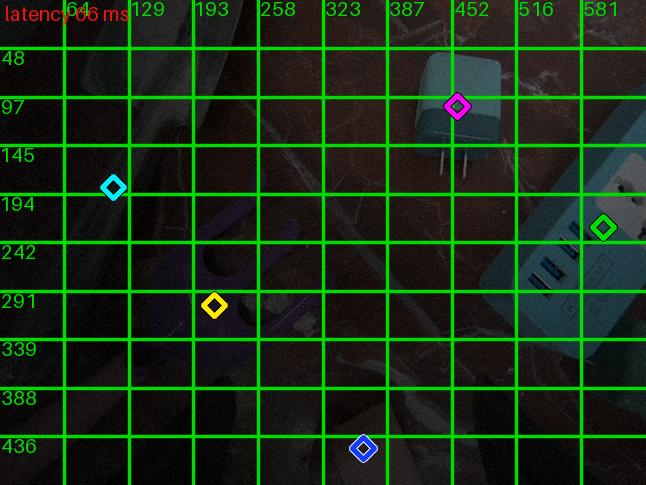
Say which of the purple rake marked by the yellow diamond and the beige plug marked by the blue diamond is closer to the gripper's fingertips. beige plug
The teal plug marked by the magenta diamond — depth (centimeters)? 14.4
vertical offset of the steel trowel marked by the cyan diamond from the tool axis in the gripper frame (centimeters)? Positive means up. 4.3
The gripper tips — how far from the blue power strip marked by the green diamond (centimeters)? 13.9
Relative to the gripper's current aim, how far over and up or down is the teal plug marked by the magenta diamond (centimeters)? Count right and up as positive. [5.5, 7.8]
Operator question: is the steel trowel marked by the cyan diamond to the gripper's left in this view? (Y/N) Y
